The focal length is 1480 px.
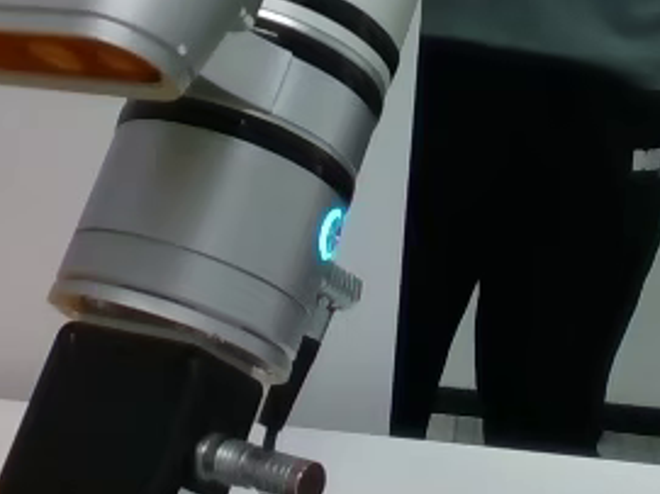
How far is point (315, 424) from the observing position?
0.848m

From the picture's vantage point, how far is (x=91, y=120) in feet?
2.657

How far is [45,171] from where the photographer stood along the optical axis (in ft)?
2.689

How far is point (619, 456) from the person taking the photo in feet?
8.938

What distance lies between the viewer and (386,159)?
811 mm

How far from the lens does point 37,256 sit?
832mm

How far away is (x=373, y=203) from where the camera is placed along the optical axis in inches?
32.17
